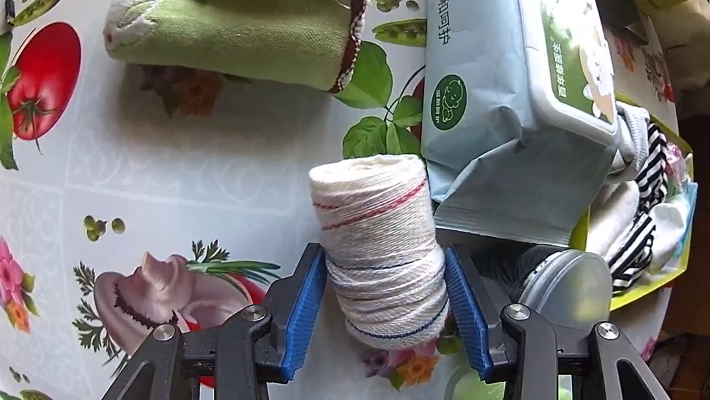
The distance of the woven white roll seen at (385, 248) from the glossy bench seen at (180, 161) is about 9.5 cm.
The physical width of the woven white roll comes out to 4.1 cm.
Judging by eye, the woven white roll is 9.9 cm from the camera.
